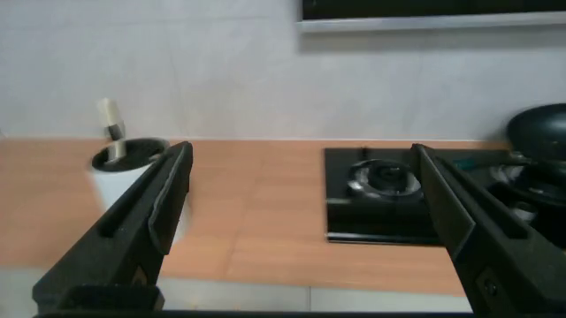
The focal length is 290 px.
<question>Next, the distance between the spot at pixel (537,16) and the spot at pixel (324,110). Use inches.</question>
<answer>about 23.0 in</answer>
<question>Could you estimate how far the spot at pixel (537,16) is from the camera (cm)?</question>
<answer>about 70.2 cm</answer>
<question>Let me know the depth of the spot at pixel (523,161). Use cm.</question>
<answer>about 69.6 cm</answer>
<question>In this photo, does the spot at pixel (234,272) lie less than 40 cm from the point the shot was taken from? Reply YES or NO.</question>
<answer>NO</answer>
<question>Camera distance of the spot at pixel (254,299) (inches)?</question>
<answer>about 22.0 in</answer>
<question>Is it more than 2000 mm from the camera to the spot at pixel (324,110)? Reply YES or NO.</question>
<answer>NO</answer>
